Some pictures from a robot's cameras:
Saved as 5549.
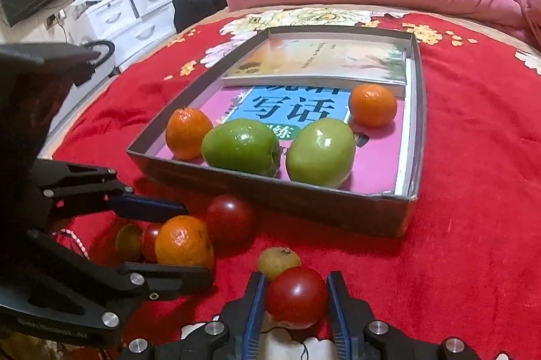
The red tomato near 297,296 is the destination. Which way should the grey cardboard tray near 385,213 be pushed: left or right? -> left
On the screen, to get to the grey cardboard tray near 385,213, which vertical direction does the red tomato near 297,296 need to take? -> up
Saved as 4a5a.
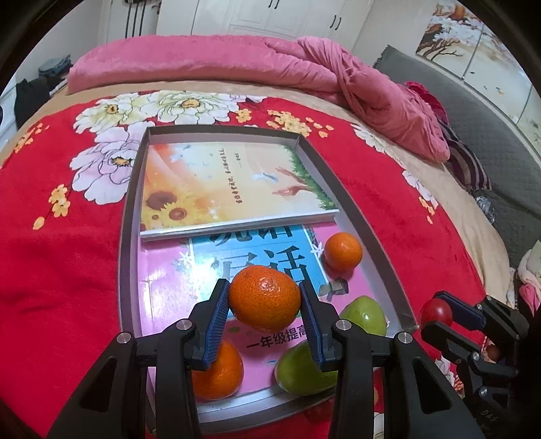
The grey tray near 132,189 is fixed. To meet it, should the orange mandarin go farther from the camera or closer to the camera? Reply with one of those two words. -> farther
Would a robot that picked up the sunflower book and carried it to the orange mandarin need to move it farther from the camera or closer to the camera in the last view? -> closer
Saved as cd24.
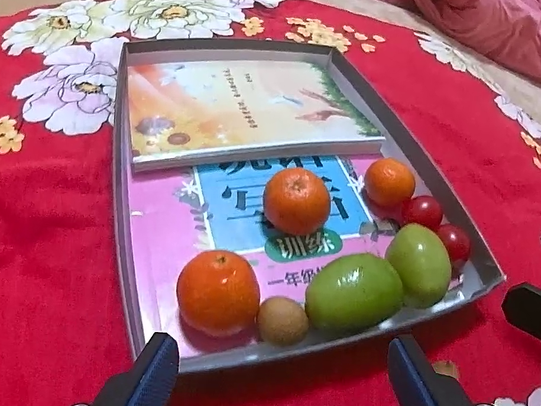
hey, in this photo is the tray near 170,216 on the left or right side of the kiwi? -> left
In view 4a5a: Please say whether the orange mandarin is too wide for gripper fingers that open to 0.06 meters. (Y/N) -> N.
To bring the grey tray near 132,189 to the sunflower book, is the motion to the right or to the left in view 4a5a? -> right
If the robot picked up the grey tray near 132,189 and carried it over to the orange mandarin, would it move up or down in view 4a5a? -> down
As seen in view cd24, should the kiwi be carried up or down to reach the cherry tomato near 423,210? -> up
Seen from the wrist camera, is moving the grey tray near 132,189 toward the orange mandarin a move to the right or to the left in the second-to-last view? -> right
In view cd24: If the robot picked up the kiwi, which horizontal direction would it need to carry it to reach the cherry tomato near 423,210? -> right
